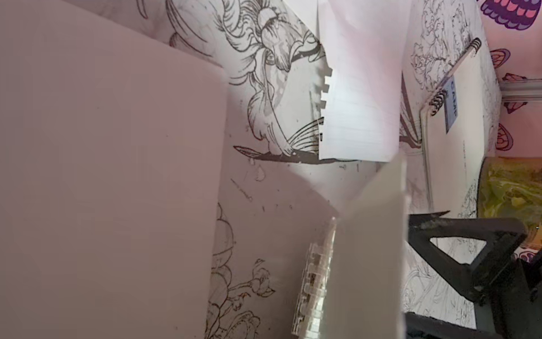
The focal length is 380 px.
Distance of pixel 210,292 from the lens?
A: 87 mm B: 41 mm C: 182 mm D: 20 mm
C
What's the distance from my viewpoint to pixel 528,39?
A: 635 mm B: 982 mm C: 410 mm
A
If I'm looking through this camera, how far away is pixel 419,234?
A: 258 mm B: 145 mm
A
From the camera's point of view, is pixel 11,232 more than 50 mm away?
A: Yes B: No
A
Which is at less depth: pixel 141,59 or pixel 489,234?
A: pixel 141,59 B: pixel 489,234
A
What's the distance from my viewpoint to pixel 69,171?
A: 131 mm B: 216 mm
A
